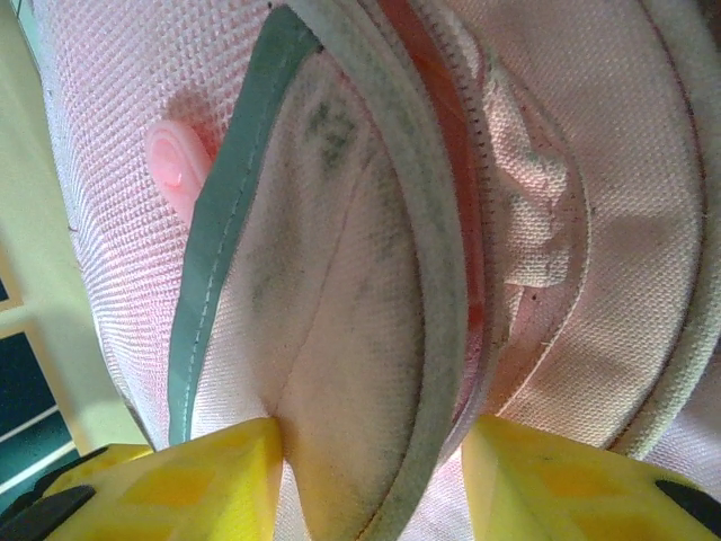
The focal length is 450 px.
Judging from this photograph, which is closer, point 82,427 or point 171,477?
point 171,477

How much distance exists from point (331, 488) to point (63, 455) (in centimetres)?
65.2

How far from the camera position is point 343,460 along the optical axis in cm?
8.4

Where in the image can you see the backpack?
[361,338]

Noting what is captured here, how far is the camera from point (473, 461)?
0.292ft

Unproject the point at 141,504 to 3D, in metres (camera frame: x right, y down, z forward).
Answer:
(-0.030, 0.032, 0.061)

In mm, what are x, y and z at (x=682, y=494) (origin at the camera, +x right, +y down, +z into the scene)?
(43, 30, 59)

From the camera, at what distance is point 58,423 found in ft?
1.882

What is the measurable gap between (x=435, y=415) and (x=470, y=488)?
3.0 centimetres

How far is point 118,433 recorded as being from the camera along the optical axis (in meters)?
0.617

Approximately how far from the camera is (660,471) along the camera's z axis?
66mm

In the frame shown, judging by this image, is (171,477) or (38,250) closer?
(171,477)

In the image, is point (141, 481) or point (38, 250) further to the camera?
point (38, 250)

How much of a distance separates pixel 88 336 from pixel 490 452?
0.650m

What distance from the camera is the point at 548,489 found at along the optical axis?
0.061 m

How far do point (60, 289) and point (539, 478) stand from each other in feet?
2.161

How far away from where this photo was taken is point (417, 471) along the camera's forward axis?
0.077 metres

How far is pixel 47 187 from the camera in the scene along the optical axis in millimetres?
562
